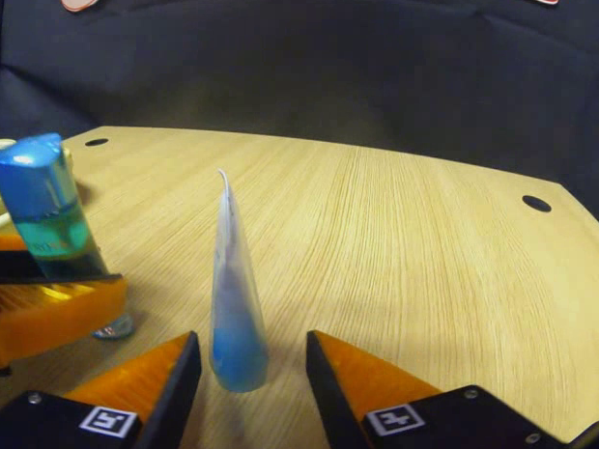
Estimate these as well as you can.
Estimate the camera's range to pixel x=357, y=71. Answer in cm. Around 43 centimetres.
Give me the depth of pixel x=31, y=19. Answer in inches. Around 15 inches.
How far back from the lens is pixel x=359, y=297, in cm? Around 23 centimetres.
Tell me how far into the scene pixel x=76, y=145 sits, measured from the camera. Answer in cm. Around 51 centimetres.
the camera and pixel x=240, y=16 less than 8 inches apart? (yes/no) No.
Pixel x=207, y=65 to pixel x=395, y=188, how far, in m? Around 0.40 metres.
